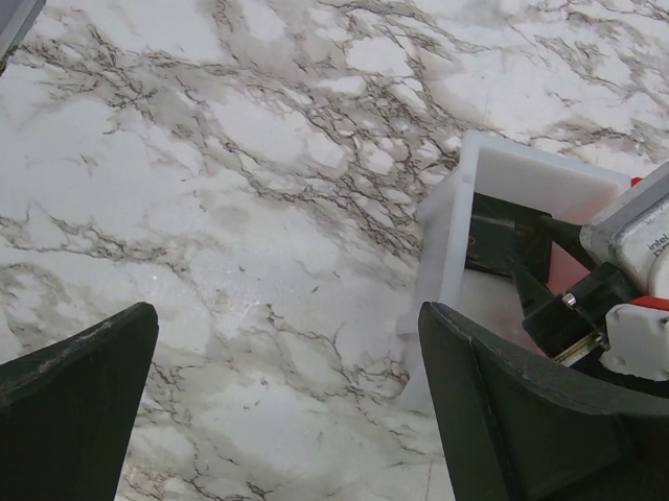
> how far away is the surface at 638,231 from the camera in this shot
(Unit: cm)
around 13.5 cm
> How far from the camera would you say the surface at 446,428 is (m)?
around 0.123 m
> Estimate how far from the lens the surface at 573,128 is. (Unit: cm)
around 41.4 cm
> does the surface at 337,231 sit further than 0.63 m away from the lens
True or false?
false
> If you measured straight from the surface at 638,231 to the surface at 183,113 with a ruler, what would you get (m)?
around 0.311 m
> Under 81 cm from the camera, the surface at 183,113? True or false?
true
